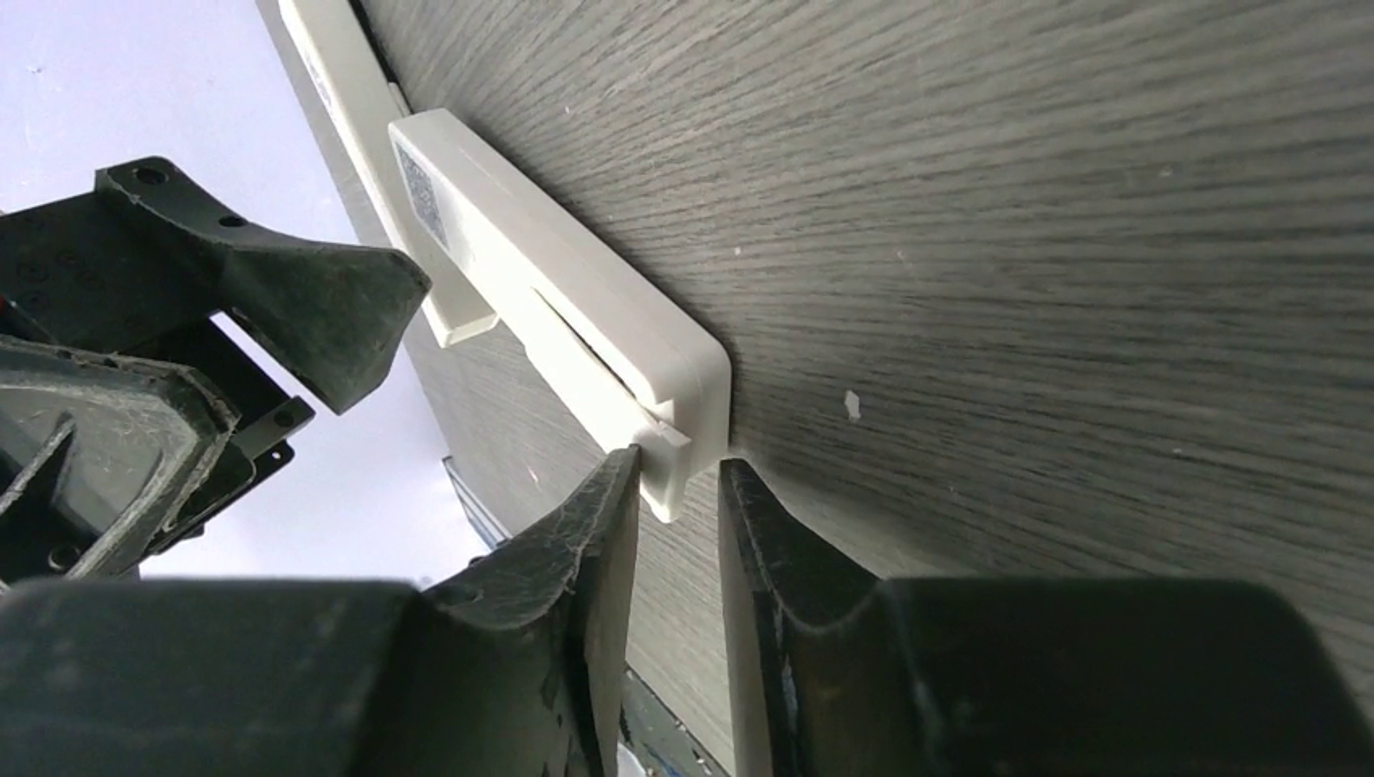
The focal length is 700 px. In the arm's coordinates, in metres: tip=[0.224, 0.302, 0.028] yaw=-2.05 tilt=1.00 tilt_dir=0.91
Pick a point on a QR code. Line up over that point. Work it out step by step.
QR code: pixel (417, 182)
Spot straight below the gripper: (676, 470)
Gap right in the image ≈ -0.130 m
Gap up in the image ≈ 0.017 m
Image right, in the arm's axes = (cos(yaw), sin(yaw)) = (cos(-2.05), sin(-2.05)) = (-0.461, -0.887)
Image up, in the arm's axes = (-sin(yaw), cos(yaw)) = (0.887, -0.461)
Move = gap right · image right + gap up · image up = -0.130 · (-0.461, -0.887) + 0.017 · (0.887, -0.461) = (0.075, 0.107) m
Target = tip + move = (0.224, 0.302) + (0.075, 0.107) = (0.299, 0.409) m
Length of the move = √(0.075² + 0.107²) = 0.131 m
Lined up before moving (within 0.02 m)? 0.131 ≥ 0.02, so no
